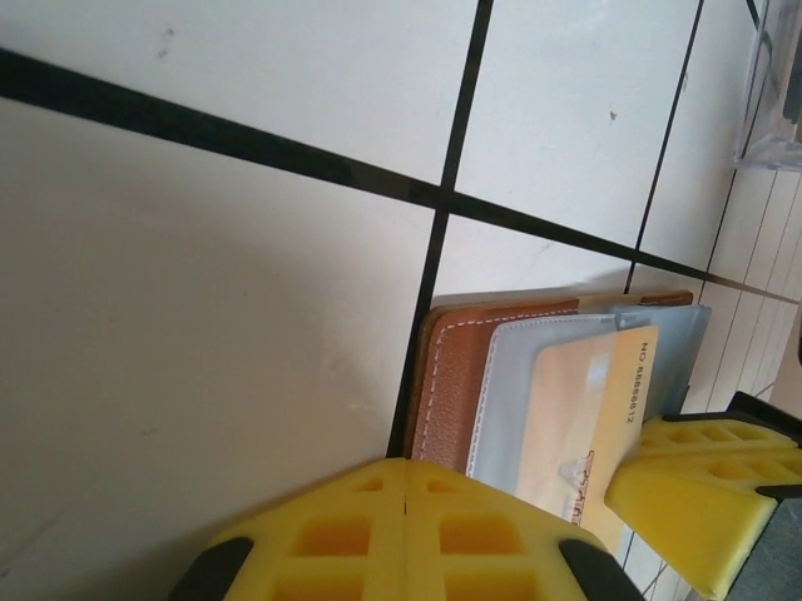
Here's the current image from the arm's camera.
What is the depth gap between the gripper fingertips and the card holder at (454, 376), along the approach direction only?

10 mm

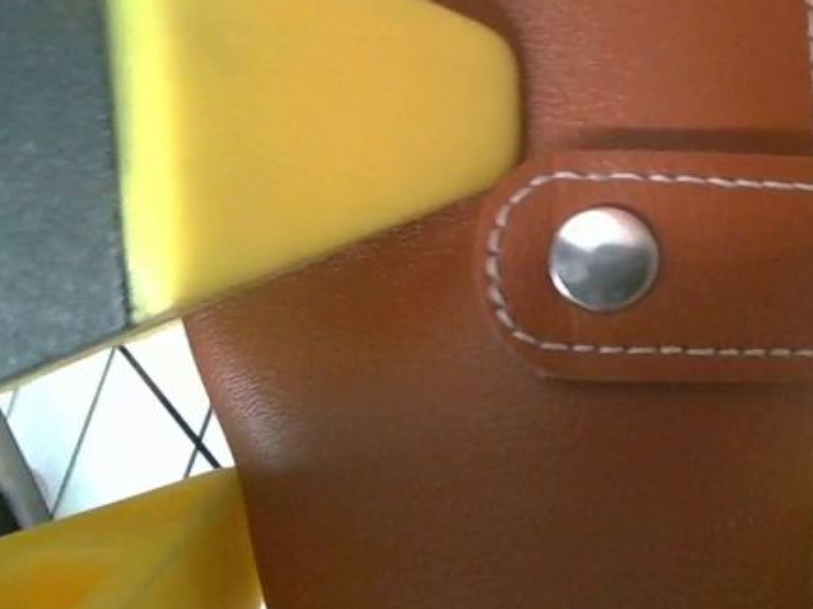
What is the depth gap between the gripper fingertips and the card holder at (621, 2), along the approach direction only?

7 mm

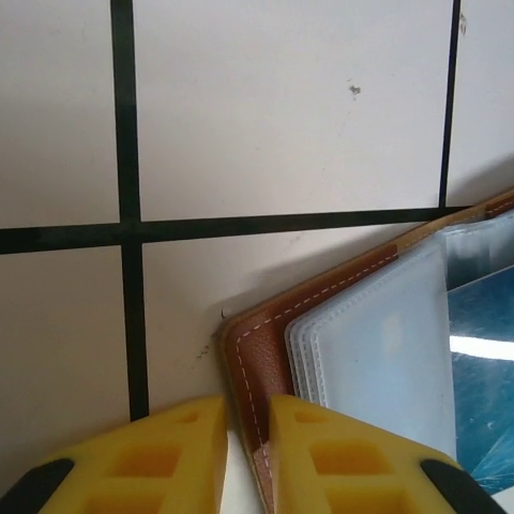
What is the depth gap between the gripper fingertips and the blue card at (504, 386), along the approach direction only?

32 mm

